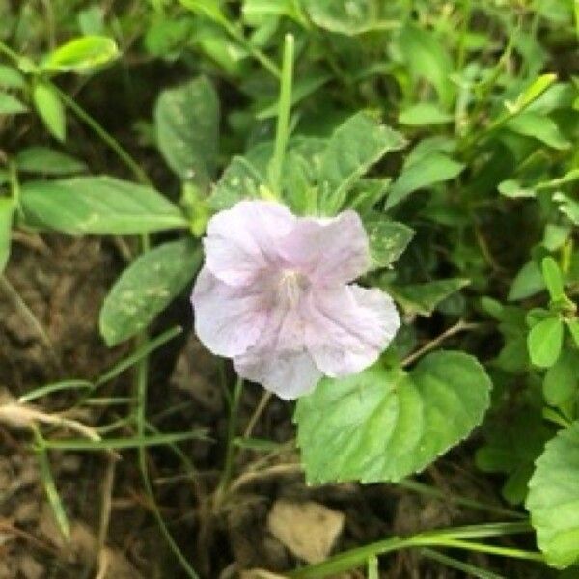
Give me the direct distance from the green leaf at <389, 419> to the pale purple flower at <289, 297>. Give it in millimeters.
41 mm

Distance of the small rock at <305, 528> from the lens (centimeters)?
48.2 cm

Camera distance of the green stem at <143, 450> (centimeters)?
49.1 cm

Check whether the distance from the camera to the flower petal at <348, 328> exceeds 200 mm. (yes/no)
Yes

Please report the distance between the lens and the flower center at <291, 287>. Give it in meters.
0.434 m

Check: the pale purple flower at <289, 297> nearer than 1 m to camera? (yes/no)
Yes

